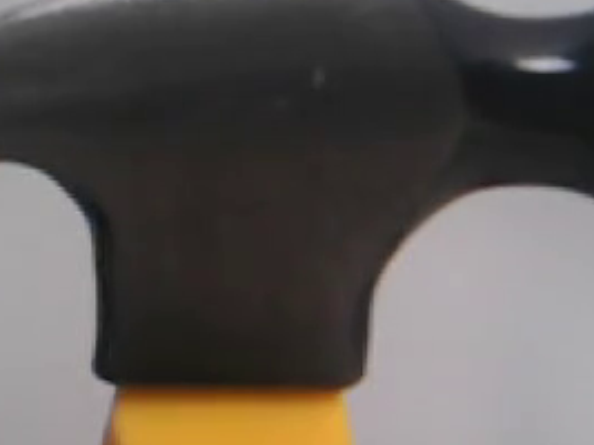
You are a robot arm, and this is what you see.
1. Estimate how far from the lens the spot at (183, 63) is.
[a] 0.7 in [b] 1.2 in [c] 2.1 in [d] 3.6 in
[d]
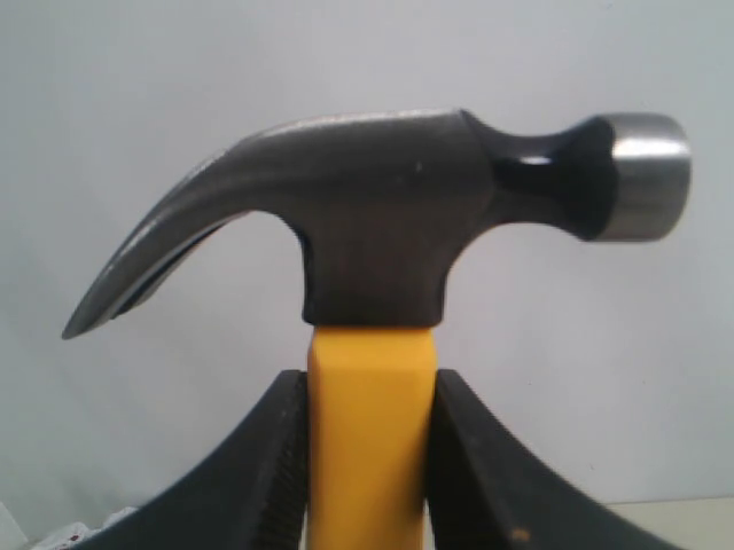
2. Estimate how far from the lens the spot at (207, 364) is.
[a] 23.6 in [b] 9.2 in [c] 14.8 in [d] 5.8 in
[a]
